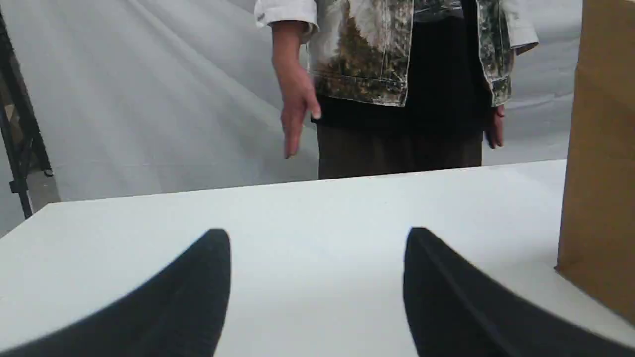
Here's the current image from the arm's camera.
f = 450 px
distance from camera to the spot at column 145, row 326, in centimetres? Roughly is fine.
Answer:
7 cm
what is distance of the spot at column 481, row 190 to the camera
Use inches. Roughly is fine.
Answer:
23 in
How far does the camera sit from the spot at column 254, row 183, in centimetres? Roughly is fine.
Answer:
119 cm
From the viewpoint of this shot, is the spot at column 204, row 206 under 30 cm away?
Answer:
no
